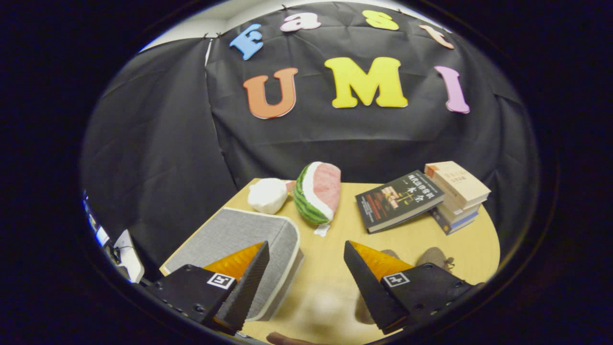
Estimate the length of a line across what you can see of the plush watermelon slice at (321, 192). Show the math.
True size ≈ 14.4 cm
Edges: (294, 191), (339, 194)
Size in the image = √((339 − 294)² + (194 − 191)²) = 45 px
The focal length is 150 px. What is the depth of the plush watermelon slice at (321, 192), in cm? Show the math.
Distance from the camera = focal length × true size ÷ size in the image = 150 × 14.4 ÷ 45 = 48.0 cm
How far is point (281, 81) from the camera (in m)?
0.634
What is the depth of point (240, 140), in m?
0.831
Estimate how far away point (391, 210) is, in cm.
39.4
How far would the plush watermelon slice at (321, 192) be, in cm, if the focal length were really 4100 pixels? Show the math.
Distance from the camera = focal length × true size ÷ size in the image = 4100 × 14.4 ÷ 45 = 1312.0 cm
